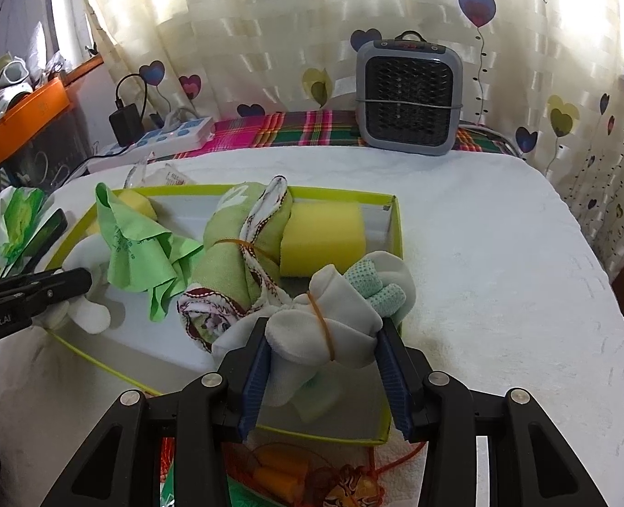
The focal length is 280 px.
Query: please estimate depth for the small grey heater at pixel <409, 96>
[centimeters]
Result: 25.4 centimeters.
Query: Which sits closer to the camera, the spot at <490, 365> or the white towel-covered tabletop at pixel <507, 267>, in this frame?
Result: The spot at <490, 365>.
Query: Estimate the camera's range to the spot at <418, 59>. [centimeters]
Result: 22.1 centimeters.
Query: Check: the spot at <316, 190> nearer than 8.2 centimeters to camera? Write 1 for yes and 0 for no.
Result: 0
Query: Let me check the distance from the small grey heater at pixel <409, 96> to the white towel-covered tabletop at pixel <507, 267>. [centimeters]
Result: 19.9 centimeters.
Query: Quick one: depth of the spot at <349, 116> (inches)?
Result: 15.7 inches.
